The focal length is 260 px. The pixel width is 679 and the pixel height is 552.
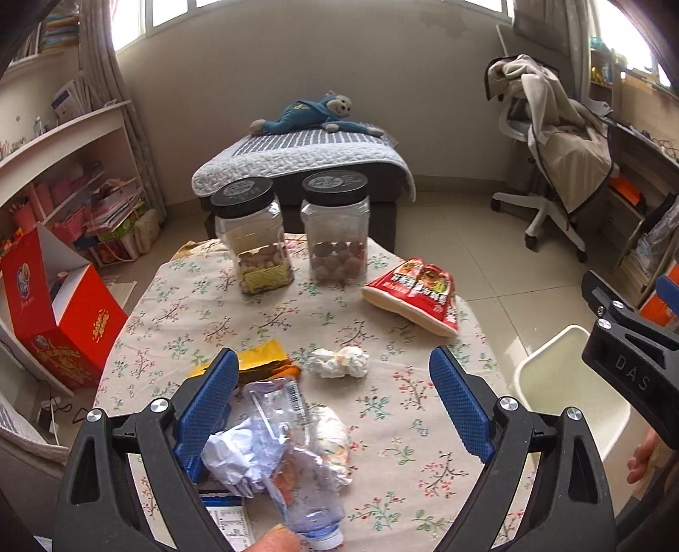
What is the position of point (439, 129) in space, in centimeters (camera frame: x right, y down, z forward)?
(51.0, -73.2, 103.9)

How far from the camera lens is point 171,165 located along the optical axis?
3.456 feet

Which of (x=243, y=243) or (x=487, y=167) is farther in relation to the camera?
(x=487, y=167)

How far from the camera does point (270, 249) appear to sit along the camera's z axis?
1.222 feet

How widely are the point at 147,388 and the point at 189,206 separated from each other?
3.907 ft

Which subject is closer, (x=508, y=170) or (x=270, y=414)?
(x=270, y=414)

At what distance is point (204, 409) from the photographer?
0.076 metres

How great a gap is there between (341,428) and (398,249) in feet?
2.460

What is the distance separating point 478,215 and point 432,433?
43.78 inches

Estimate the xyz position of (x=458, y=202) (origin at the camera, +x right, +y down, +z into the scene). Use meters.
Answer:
(0.621, -0.392, 1.165)

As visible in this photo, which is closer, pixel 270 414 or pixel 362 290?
pixel 270 414

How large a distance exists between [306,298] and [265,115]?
3.233ft

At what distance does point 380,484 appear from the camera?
0.204 metres

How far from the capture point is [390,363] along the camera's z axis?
31.2 cm

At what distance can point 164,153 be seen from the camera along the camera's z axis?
3.290 ft

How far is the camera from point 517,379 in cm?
26.5

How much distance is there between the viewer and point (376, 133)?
2.228 feet

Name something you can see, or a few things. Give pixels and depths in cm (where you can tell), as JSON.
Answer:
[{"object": "red snack bag", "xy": [416, 292], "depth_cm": 33.5}, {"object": "white tissue wad", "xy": [339, 361], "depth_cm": 28.0}, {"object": "crumpled paper ball", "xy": [231, 458], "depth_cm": 17.2}, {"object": "red box", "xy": [55, 314]}, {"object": "floral-cloth table", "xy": [263, 322], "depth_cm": 36.8}, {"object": "plush monkey", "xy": [306, 114], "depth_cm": 76.0}]
